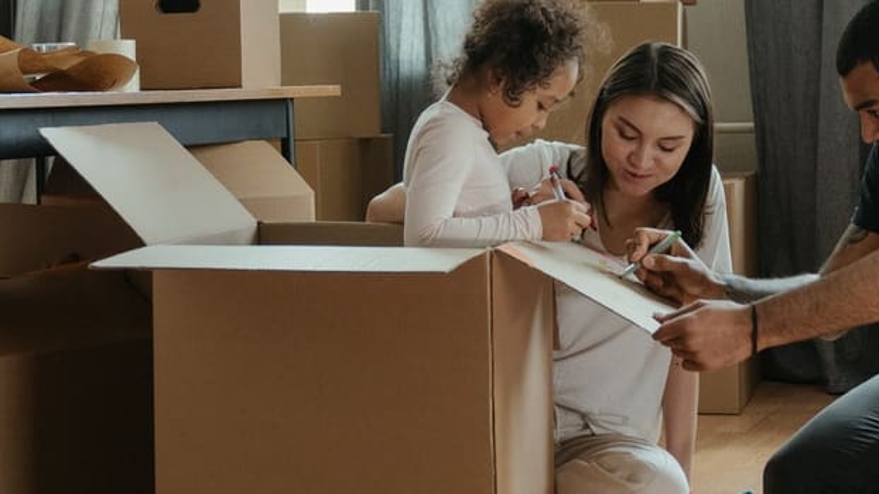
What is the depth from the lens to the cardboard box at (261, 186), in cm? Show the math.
Edges: (190, 150), (316, 219)
Physical size across the line of sight ≈ 23.6 cm
Apparent size = √((316 − 190)² + (219 − 150)²) = 144 px
Focal length ≈ 1390 px
Distance from the camera = focal length × physical size ÷ apparent size = 1390 × 23.6 ÷ 144 = 227.8 cm
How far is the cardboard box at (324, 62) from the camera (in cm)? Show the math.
Edges: (330, 13), (330, 138)
Physical size across the line of sight ≈ 30.5 cm
Apparent size = 138 − 13 = 125 px
Distance from the camera = focal length × physical size ÷ apparent size = 1390 × 30.5 ÷ 125 = 339.2 cm
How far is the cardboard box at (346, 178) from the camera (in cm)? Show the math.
Edges: (297, 170), (395, 170)
Physical size across the line of sight ≈ 24.0 cm
Apparent size = 395 − 297 = 98 px
Distance from the camera = focal length × physical size ÷ apparent size = 1390 × 24.0 ÷ 98 = 340.4 cm
